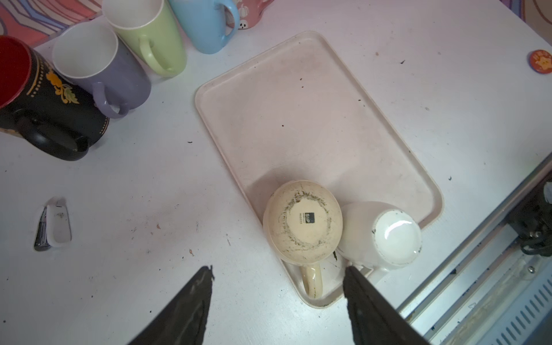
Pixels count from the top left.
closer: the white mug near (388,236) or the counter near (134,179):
white mug
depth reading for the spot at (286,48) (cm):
37.2
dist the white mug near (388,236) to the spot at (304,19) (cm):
40.5
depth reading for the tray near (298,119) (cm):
33.8
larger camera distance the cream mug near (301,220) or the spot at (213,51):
spot at (213,51)
